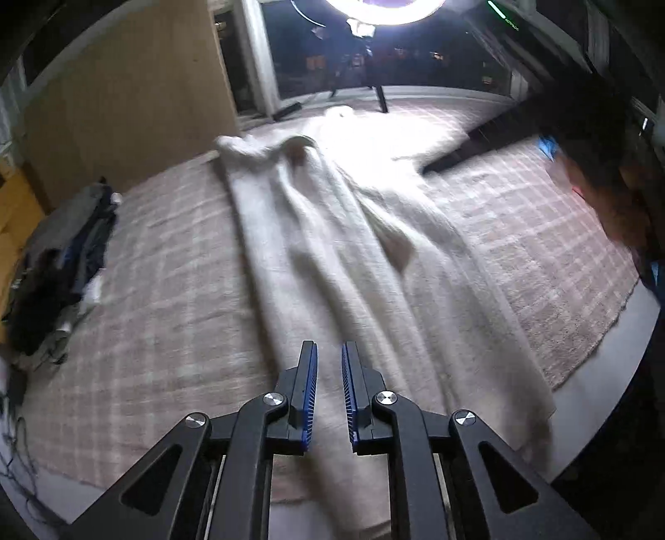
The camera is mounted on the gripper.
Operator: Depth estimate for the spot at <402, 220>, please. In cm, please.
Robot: Close to 23.9 cm.
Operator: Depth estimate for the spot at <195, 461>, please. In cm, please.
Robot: Close to 4.8 cm.
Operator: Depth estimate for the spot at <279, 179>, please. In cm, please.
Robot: Close to 30.1 cm.
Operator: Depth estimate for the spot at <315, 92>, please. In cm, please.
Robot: Close to 52.8 cm.
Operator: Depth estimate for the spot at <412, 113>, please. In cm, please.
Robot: Close to 43.9 cm.
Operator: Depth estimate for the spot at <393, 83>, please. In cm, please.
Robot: Close to 54.0 cm.
